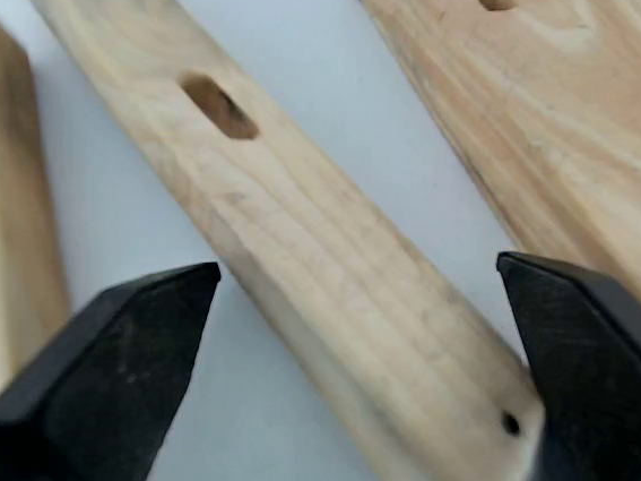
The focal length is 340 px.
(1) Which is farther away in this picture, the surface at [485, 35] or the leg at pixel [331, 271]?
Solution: The surface at [485, 35]
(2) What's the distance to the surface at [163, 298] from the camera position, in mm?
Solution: 76 mm
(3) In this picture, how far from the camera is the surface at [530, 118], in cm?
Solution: 10.5 cm
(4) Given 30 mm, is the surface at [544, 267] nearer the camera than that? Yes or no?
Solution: No
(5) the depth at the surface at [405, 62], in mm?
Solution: 143 mm
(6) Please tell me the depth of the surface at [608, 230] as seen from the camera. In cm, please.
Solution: 8.7 cm
